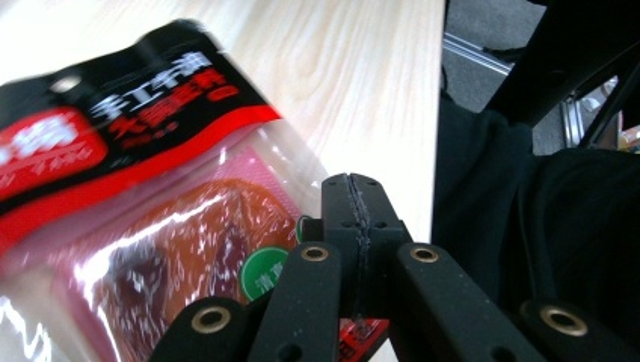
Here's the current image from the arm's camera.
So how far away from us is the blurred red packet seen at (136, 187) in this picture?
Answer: That's 10.3cm.
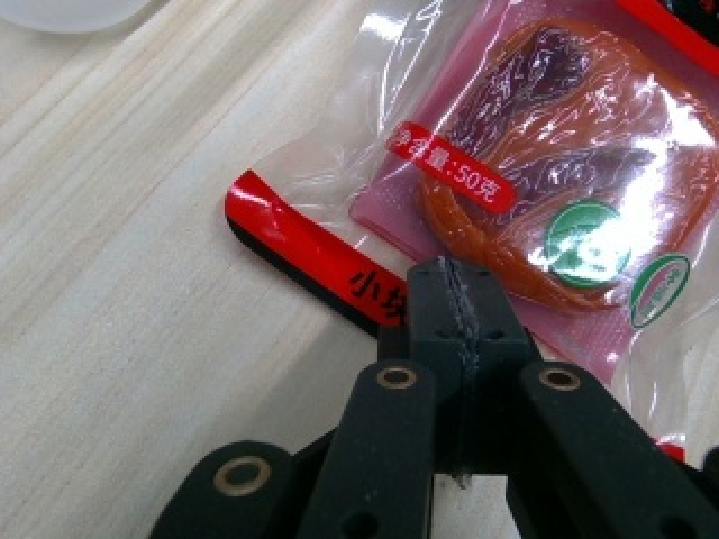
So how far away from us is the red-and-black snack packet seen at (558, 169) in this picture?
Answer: That's 10.6cm.
